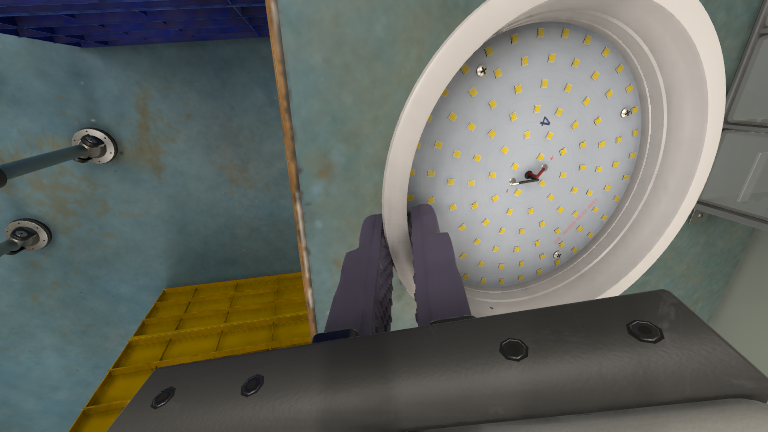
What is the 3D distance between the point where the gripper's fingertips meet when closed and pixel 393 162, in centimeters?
4.4

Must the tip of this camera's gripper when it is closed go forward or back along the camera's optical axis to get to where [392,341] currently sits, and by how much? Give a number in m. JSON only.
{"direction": "back", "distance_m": 0.089}

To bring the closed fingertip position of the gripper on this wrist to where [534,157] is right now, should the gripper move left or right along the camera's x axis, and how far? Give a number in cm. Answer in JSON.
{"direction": "right", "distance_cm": 6.9}

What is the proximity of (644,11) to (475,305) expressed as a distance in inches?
5.78

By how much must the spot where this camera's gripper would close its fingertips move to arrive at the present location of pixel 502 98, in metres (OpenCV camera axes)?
(0.046, -0.060, -0.007)

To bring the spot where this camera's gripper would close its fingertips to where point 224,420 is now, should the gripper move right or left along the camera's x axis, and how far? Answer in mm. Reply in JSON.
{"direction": "left", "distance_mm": 38}

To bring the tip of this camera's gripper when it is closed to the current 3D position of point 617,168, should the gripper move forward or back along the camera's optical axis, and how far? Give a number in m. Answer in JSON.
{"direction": "forward", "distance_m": 0.025}

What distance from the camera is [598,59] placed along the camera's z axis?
0.491 feet

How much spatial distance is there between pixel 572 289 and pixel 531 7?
0.488ft

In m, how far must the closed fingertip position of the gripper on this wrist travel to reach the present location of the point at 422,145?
0.040

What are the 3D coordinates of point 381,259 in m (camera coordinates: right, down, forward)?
(-0.001, 0.017, 0.120)

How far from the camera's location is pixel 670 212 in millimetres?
166

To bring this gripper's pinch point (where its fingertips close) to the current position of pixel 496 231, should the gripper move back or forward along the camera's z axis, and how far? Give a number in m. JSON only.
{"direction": "forward", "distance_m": 0.021}

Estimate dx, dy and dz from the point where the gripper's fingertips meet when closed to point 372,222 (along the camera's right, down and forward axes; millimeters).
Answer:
(-14, -3, -11)

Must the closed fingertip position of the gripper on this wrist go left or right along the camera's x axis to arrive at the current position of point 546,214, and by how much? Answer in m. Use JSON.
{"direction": "right", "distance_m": 0.083}

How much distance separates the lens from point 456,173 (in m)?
0.155

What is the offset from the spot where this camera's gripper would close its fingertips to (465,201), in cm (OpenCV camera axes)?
(3.3, -1.3, 1.0)

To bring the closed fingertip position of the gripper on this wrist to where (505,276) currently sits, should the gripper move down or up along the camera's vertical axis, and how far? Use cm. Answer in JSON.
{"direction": "down", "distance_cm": 3.1}

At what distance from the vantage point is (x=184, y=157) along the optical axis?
92.5cm

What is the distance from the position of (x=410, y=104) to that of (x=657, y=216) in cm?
15.7
